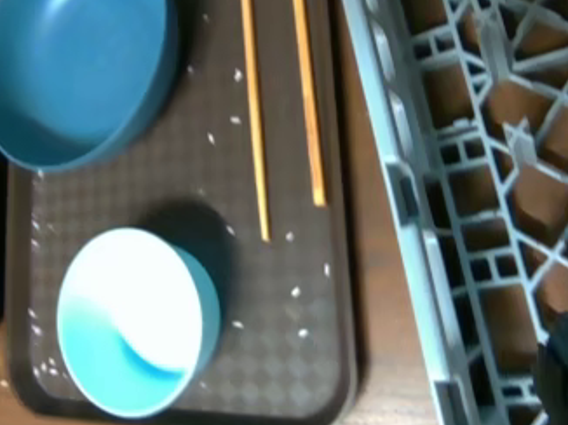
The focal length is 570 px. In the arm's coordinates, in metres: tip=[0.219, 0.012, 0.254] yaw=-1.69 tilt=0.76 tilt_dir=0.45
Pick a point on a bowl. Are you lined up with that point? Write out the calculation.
Bowl: pixel (136, 300)
Going straight down, the gripper lands at: (434, 308)
Offset right in the image ≈ -0.233 m
Offset up in the image ≈ -0.008 m
Image right, in the arm's axes = (cos(yaw), sin(yaw)) = (cos(-1.69), sin(-1.69)) = (-0.119, -0.993)
Image up, in the arm's axes = (-sin(yaw), cos(yaw)) = (0.993, -0.119)
Move = offset right × image right + offset up × image up = -0.233 × (-0.119, -0.993) + (-0.008) × (0.993, -0.119) = (0.020, 0.232) m
Target = tip + move = (0.219, 0.012) + (0.020, 0.232) = (0.239, 0.244) m
Distance to move = √(0.020² + 0.232²) = 0.233 m
Lined up (within 0.02 m)? 0.233 ≥ 0.02, so no
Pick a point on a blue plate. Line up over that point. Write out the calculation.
Blue plate: pixel (77, 54)
Going straight down, the gripper lands at: (434, 308)
Offset right in the image ≈ -0.302 m
Offset up in the image ≈ 0.197 m
Image right, in the arm's axes = (cos(yaw), sin(yaw)) = (cos(-1.69), sin(-1.69)) = (-0.119, -0.993)
Image up, in the arm's axes = (-sin(yaw), cos(yaw)) = (0.993, -0.119)
Move = offset right × image right + offset up × image up = -0.302 × (-0.119, -0.993) + 0.197 × (0.993, -0.119) = (0.232, 0.276) m
Target = tip + move = (0.219, 0.012) + (0.232, 0.276) = (0.451, 0.288) m
Distance to move = √(0.232² + 0.276²) = 0.361 m
Lined up before moving (within 0.02 m)? 0.361 ≥ 0.02, so no
